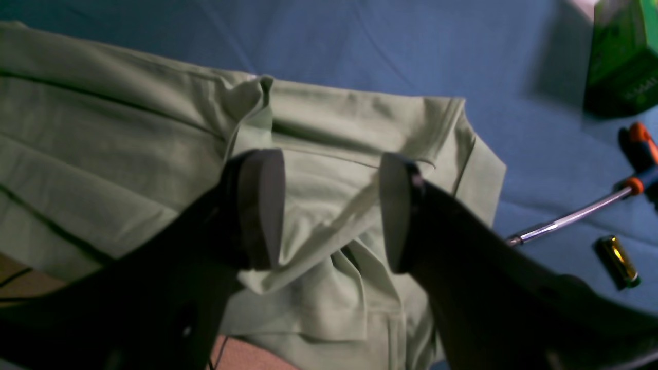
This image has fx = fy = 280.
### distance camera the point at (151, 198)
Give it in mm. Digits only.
224

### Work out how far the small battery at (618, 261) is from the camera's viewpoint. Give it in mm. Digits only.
237

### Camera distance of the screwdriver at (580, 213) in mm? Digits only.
248

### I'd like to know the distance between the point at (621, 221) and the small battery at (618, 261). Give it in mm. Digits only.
38

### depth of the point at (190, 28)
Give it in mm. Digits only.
278

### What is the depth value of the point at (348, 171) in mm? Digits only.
237

